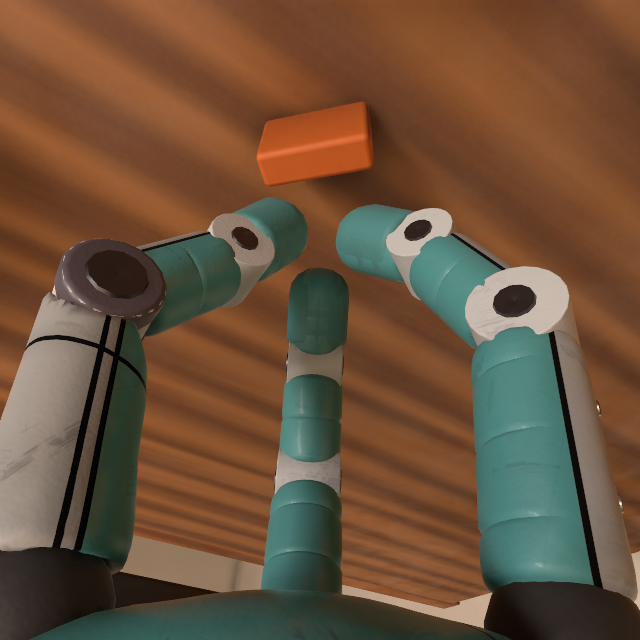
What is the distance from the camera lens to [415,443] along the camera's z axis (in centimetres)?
32.2

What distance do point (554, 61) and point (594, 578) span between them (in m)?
0.155

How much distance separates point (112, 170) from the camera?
0.604 feet

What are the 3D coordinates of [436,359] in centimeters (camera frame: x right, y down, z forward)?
(6.2, 2.1, 25.8)

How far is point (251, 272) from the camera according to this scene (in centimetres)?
9.2

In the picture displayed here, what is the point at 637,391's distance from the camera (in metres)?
0.271

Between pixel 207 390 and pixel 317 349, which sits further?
pixel 207 390

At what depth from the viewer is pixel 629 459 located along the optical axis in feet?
1.068

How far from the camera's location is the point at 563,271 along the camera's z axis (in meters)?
0.211

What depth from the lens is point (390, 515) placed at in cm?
41.0

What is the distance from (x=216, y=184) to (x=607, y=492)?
0.168 m

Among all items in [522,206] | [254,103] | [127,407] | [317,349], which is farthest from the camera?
[522,206]

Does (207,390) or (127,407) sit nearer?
(127,407)

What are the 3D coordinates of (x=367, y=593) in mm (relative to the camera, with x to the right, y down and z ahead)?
(102, 588, 1037)

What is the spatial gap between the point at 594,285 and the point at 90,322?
21.6 cm

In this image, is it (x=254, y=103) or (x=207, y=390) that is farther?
(x=207, y=390)

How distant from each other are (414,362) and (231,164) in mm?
142

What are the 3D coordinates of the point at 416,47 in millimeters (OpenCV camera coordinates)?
(30, -84, 149)

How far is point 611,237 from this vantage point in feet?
0.646

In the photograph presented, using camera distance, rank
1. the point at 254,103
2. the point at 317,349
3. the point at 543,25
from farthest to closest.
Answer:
the point at 254,103 → the point at 543,25 → the point at 317,349

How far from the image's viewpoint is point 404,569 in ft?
1.679

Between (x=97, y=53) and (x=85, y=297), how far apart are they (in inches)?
5.00
